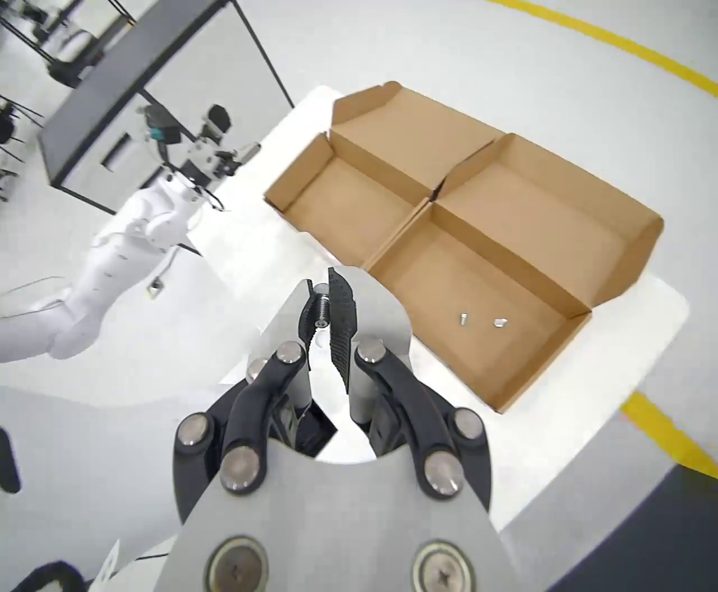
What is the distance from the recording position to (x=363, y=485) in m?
0.055

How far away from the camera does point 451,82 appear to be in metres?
1.471

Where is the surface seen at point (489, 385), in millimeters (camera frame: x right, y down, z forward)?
(248, 176, 459)

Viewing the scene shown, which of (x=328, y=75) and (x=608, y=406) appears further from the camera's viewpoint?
(x=328, y=75)

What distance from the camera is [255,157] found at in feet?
2.530

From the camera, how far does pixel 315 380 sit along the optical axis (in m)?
0.554

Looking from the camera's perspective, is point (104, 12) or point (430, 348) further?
point (104, 12)

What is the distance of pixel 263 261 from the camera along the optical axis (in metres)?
0.668

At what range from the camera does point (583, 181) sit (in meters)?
0.492

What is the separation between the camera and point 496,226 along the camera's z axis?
1.569 feet

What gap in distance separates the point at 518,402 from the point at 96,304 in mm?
795

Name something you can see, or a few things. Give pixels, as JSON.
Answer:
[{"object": "small threaded metal bolt", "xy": [322, 310]}]

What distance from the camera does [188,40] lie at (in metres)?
0.703

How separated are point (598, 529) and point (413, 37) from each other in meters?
2.651

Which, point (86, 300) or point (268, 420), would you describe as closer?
point (268, 420)

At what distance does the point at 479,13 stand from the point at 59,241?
3.591 meters

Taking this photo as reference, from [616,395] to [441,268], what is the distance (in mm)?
356

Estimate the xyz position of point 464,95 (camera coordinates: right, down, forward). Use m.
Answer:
(0.646, -1.050, 1.429)
